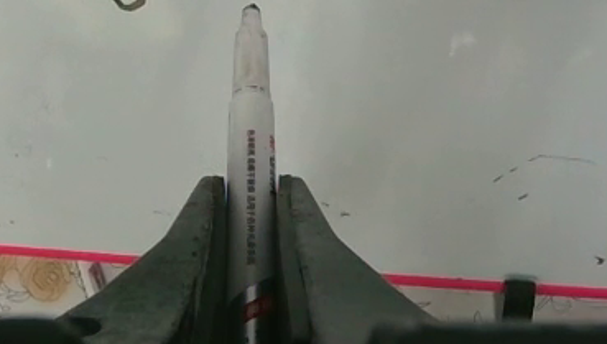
Depth of the point at (x=446, y=170) from the viewer? (in mm) 300
Depth of the point at (x=518, y=71) from the viewer? (in mm) 268
Depth of the point at (x=79, y=45) from the viewer? (in mm) 293
Depth of the point at (x=538, y=38) from the viewer? (in mm) 259
Depth of the point at (x=540, y=152) from the viewer? (in mm) 287
Depth of the point at (x=555, y=101) from the viewer? (in mm) 273
